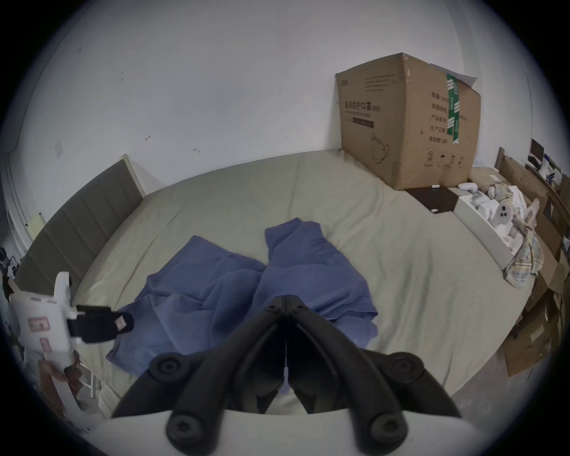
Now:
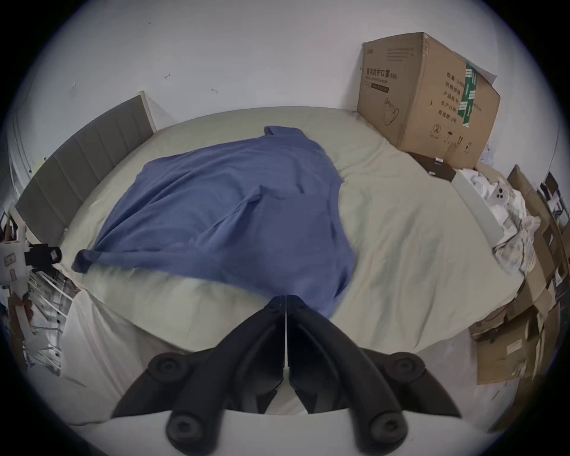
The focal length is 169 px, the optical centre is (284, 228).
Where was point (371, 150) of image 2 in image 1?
[370, 203]
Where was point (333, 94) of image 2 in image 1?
[314, 135]
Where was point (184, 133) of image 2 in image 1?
[172, 202]
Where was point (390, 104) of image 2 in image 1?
[378, 140]
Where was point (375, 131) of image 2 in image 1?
[368, 171]
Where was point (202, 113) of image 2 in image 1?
[188, 174]
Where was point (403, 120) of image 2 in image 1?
[396, 157]
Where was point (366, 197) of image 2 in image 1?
[378, 274]
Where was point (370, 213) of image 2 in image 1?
[385, 294]
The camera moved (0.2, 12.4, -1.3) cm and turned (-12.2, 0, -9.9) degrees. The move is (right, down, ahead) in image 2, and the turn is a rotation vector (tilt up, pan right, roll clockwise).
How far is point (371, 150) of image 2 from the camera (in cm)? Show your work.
Match in image 1: (370, 203)
Lens distortion: too large to triangulate
Depth by eye ~ 46.5 cm
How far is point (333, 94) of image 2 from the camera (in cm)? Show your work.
Match in image 1: (314, 135)
Lens distortion: too large to triangulate
Depth by eye ~ 81.6 cm
